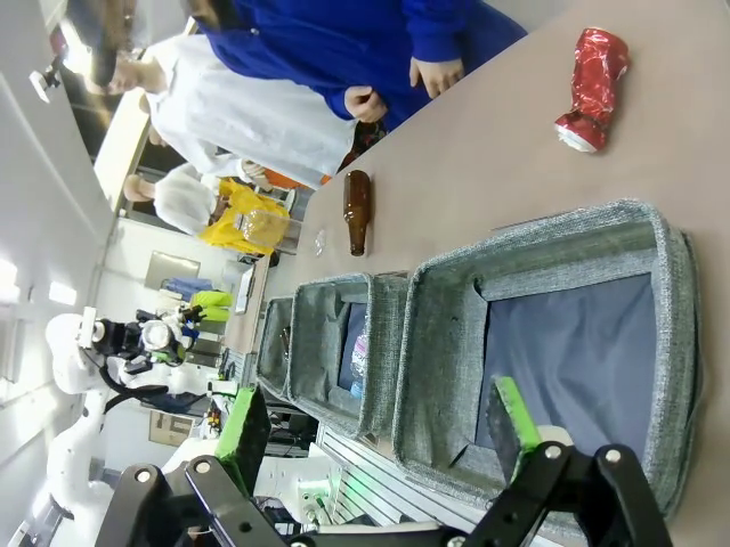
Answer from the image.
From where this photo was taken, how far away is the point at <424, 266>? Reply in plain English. Around 0.428 meters.
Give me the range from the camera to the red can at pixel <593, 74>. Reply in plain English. The depth is 0.317 meters.
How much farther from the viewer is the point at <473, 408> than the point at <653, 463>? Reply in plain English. Roughly 0.245 meters farther from the camera.
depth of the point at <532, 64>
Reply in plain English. I'd say 0.453 meters.
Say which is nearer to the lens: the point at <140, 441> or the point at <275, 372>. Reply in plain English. The closer one is the point at <275, 372>.
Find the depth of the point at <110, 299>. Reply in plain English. 4.754 meters from the camera.
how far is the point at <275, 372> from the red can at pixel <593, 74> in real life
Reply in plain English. roughly 0.932 meters
